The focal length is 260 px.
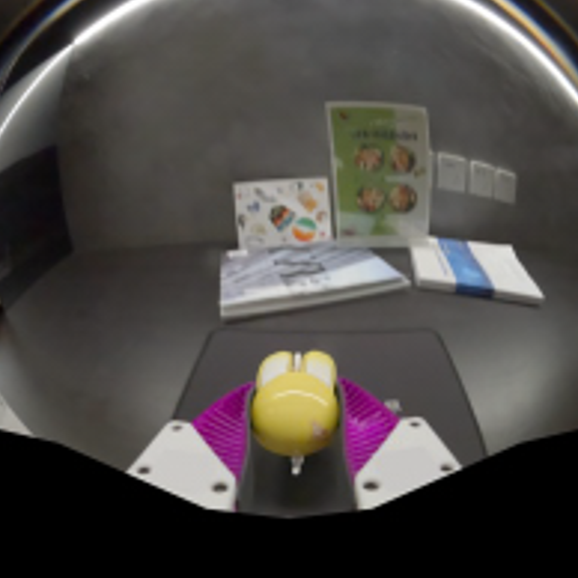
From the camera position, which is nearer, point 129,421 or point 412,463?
point 412,463

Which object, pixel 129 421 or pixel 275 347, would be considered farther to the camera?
pixel 275 347

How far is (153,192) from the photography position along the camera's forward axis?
0.589m

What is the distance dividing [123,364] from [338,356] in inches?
10.56

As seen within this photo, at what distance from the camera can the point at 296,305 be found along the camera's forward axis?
0.374 metres

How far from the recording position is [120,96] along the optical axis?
1.450 ft

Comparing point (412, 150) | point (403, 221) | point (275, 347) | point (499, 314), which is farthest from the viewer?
point (403, 221)

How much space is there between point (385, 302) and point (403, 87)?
1.622 ft

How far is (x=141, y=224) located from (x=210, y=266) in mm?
317

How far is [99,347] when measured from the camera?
0.297m

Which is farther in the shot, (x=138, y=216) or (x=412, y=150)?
(x=138, y=216)

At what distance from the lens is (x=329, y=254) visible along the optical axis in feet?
1.688

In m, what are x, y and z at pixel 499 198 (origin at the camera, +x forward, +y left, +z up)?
(0.503, -0.580, 0.246)

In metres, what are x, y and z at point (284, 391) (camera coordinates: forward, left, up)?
(0.123, 0.002, -0.051)

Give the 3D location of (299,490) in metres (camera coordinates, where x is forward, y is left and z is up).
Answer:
(0.157, -0.008, -0.158)

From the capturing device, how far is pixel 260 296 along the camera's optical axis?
38.2 centimetres

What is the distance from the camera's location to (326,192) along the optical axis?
1.811 feet

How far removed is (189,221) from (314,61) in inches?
20.03

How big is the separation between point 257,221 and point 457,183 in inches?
19.87

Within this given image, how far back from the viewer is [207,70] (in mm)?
424

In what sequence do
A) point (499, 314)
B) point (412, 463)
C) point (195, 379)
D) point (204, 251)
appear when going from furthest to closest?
1. point (204, 251)
2. point (499, 314)
3. point (195, 379)
4. point (412, 463)

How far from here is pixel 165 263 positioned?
538mm

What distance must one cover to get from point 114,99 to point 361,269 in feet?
2.624
